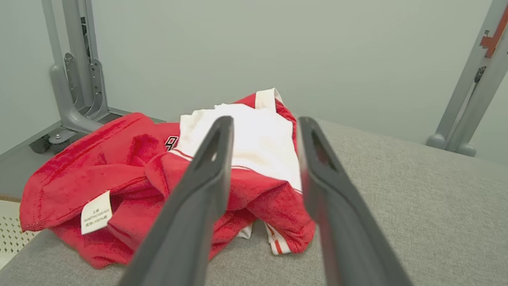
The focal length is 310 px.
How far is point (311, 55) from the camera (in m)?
0.774
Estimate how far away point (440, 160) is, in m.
0.450
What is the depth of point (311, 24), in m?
0.740
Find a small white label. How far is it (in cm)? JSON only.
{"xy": [96, 212], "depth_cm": 26.8}
